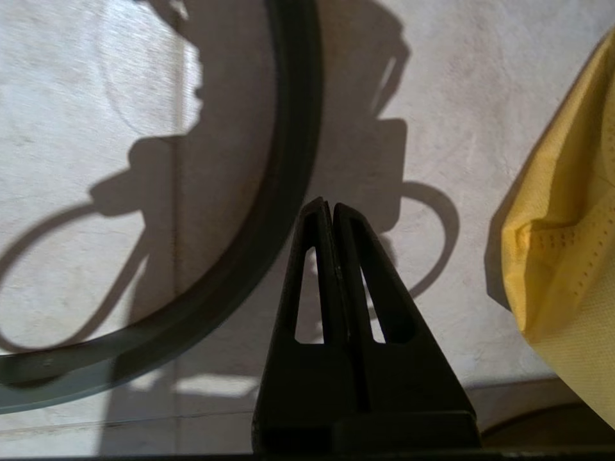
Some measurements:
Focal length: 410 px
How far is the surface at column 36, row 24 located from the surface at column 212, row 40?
Close to 2.1 in.
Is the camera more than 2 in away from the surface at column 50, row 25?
yes
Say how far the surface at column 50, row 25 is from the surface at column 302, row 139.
Around 3.5 in.
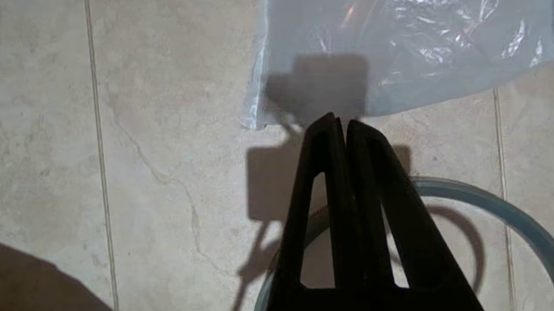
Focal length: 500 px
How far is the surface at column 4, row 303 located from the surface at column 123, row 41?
Close to 8.7 in.
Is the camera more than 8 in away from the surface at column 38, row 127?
yes
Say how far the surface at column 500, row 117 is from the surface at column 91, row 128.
Around 12.0 in.
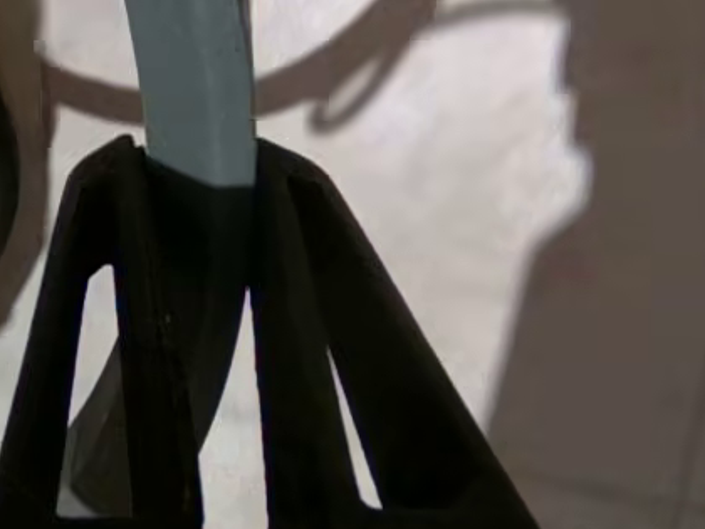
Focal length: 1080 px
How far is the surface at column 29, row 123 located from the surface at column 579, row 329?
Close to 10.5 in.
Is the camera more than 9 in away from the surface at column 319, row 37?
yes
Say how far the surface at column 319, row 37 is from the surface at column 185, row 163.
Around 13.8 in.
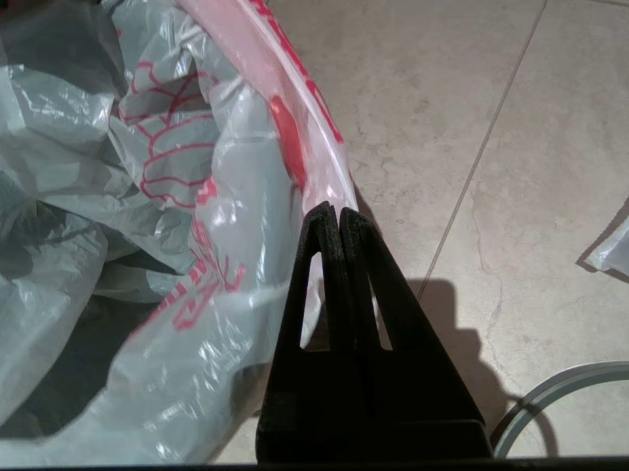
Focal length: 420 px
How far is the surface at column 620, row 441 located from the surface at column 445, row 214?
Close to 8.9 in.
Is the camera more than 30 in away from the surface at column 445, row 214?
no
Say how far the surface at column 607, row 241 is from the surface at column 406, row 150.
Around 7.5 in.
